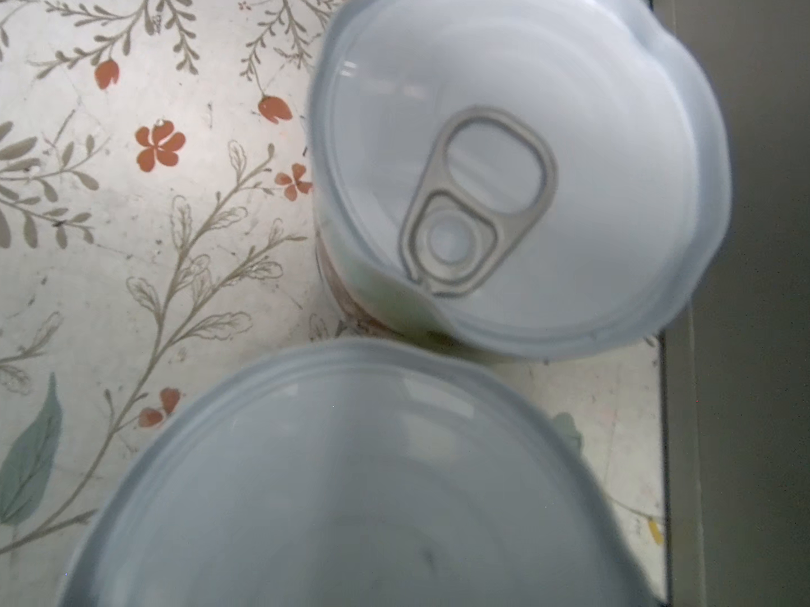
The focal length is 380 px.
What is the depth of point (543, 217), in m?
0.065
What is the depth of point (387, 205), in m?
0.062
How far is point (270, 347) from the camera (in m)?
0.113
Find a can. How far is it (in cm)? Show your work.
Pixel: (518, 134)
Edges: (311, 149), (727, 149)
Apparent size = 727 − 311 = 416 px
Physical size ≈ 7.3 cm
Depth = focal length × physical size ÷ apparent size = 380 × 7.3 ÷ 416 = 6.7 cm
